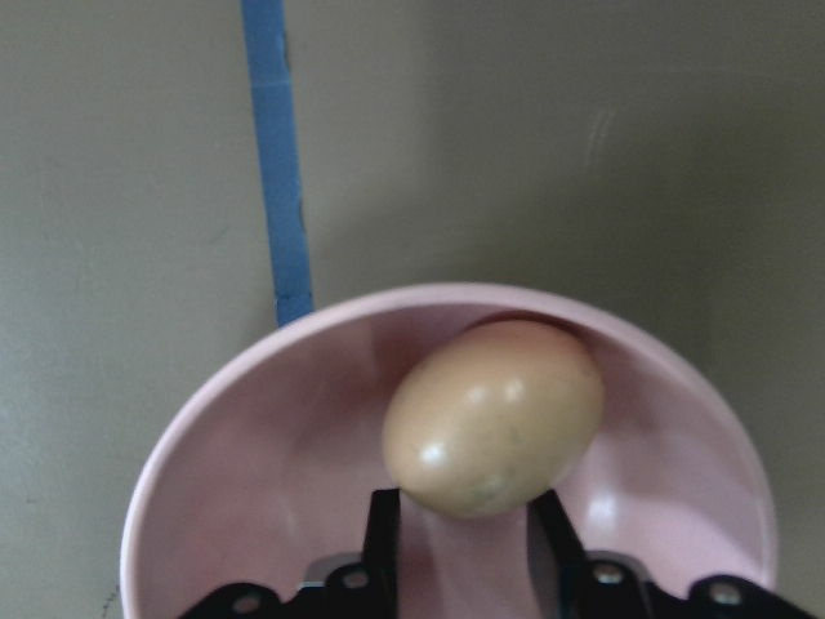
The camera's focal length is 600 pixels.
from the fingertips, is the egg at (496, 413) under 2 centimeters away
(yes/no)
No
